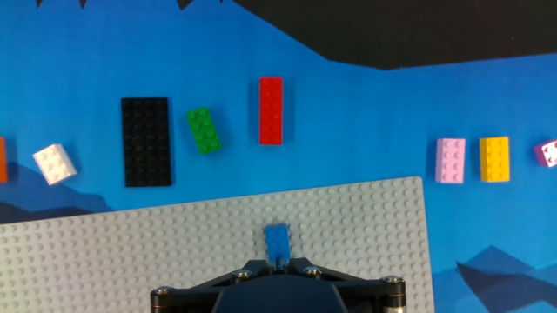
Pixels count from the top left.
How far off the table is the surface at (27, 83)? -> 0.0 centimeters
